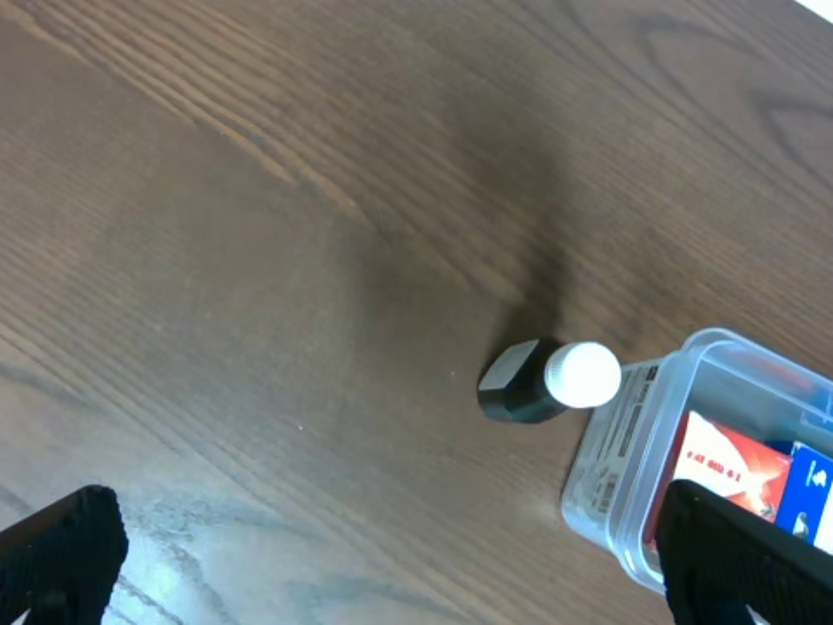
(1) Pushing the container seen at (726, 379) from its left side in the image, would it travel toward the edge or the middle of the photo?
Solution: The edge.
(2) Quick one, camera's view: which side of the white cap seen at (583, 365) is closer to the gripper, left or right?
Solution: Left.
